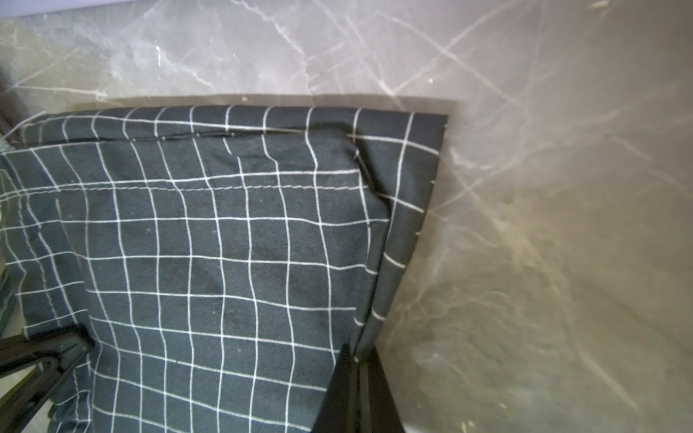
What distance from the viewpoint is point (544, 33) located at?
75mm

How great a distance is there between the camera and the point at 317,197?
3.58 inches

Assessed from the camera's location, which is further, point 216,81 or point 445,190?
point 216,81

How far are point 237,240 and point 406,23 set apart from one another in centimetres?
10.1

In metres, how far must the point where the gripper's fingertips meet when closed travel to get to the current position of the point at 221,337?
0.06

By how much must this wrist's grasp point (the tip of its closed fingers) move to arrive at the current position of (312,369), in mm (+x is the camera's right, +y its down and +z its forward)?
(-18, 8, 6)

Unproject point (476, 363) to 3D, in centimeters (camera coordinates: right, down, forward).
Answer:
(4.4, 4.8, 8.7)

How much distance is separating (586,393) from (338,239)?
0.09 metres

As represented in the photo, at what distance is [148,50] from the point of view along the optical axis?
12.1 cm

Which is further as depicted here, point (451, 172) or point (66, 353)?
point (66, 353)

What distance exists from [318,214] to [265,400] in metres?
0.08

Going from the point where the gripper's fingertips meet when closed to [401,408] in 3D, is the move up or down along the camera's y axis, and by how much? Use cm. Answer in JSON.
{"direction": "down", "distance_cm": 1.9}

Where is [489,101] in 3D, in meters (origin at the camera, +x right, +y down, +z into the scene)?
(0.045, -0.036, 0.080)

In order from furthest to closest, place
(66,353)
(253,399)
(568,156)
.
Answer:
(66,353) → (253,399) → (568,156)

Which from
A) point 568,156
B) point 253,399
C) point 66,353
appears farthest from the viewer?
point 66,353

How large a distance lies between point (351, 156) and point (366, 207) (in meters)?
0.02

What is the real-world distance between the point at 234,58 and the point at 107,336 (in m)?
0.15

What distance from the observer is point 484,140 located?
0.08 metres

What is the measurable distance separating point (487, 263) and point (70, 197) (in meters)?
0.20

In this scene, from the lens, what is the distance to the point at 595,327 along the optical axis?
76 millimetres

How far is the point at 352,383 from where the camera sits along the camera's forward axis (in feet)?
0.24

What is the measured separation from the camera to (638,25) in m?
0.07

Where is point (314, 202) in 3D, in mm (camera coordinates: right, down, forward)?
(-14, -5, 91)

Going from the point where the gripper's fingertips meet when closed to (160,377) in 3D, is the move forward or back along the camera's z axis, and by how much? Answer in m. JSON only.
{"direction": "forward", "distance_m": 0.028}

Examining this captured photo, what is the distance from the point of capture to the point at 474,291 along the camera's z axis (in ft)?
0.28

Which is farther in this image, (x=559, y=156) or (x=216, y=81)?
(x=216, y=81)

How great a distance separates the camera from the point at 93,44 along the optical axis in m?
0.13
